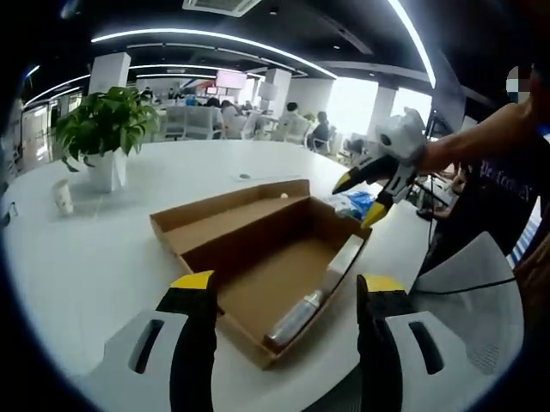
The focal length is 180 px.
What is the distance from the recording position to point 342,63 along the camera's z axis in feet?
12.064

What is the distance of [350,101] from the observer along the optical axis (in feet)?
14.975

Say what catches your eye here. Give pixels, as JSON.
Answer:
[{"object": "small cup", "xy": [62, 197]}, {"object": "white table", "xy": [94, 257]}]

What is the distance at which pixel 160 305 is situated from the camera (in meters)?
0.060

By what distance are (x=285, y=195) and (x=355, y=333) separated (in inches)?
13.16

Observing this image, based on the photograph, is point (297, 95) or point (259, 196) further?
point (297, 95)

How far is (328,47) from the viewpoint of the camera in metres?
3.345

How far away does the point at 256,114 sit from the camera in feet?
8.863

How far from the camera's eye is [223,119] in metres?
2.458

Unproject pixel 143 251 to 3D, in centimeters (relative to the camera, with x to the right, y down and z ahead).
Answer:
(-25.5, 9.4, 25.2)

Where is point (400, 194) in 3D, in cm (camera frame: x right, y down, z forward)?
(18.1, -0.8, 23.8)

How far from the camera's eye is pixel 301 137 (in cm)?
303.5

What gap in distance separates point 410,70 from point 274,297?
4.535 m

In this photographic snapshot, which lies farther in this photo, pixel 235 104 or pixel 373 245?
pixel 235 104

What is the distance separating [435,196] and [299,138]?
2.600m

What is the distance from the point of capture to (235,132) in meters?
2.564

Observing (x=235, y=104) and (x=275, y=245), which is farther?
(x=235, y=104)

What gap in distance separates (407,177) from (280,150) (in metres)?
0.897
